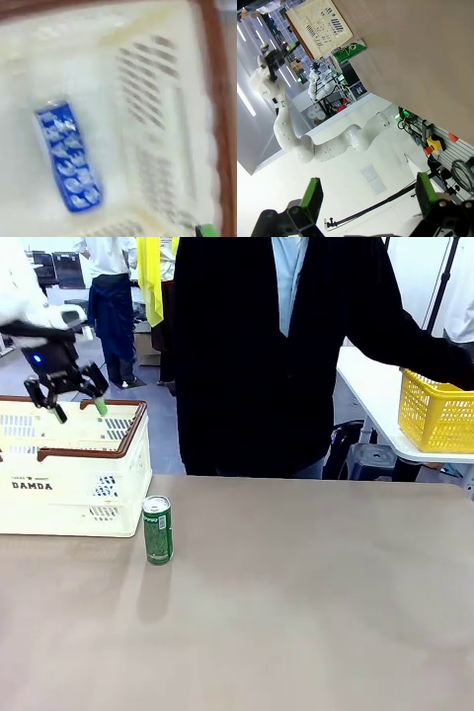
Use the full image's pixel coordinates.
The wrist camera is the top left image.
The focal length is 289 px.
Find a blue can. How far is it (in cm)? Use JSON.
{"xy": [68, 157], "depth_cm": 28.9}
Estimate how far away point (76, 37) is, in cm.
31.4
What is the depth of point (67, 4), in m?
0.135
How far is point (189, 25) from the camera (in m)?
0.167
